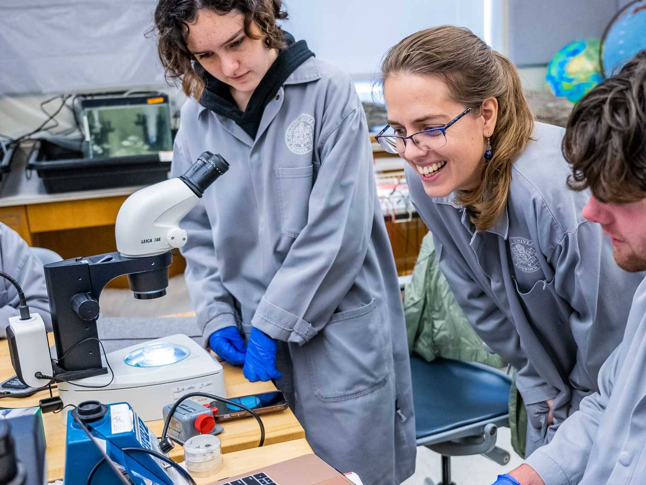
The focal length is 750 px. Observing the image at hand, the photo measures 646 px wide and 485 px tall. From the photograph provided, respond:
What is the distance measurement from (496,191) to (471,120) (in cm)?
14

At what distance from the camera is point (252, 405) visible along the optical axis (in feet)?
4.52

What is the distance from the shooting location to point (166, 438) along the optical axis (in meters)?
1.21

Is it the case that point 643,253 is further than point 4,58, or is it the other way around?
point 4,58

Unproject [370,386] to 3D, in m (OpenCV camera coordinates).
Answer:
(0.11, 0.33, 1.73)

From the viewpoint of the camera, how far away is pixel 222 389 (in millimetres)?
1403

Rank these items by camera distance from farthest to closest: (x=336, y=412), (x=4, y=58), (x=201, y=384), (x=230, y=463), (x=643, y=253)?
1. (x=4, y=58)
2. (x=336, y=412)
3. (x=201, y=384)
4. (x=230, y=463)
5. (x=643, y=253)

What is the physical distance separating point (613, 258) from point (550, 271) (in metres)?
0.23

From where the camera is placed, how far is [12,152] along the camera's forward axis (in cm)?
341

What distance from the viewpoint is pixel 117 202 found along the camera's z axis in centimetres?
310

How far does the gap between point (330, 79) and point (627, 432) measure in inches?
40.7

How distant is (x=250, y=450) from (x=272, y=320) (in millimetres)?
441

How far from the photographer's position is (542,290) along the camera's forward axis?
1480 millimetres

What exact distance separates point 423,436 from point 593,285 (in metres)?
0.65

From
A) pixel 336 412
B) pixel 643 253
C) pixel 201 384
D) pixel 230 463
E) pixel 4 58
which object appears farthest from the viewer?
pixel 4 58

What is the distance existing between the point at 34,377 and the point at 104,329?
0.40 meters

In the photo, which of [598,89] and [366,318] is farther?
[366,318]

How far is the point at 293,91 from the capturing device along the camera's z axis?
1728 mm

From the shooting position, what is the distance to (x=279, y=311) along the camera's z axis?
1.62m

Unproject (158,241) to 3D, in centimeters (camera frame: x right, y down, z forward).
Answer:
(-30, 0, 138)

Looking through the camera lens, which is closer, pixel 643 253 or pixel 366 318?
pixel 643 253

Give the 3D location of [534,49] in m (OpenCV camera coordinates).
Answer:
(1.16, -1.06, 4.25)

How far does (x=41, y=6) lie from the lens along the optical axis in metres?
3.48
